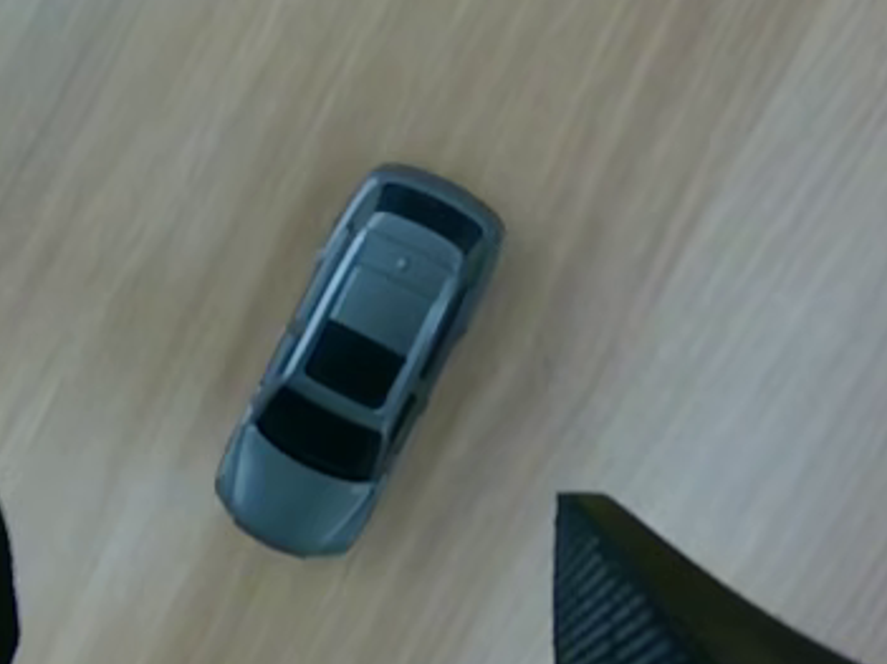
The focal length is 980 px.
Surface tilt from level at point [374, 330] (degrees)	6
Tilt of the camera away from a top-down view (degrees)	12
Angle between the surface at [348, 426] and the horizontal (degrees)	17
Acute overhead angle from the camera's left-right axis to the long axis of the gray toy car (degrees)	63
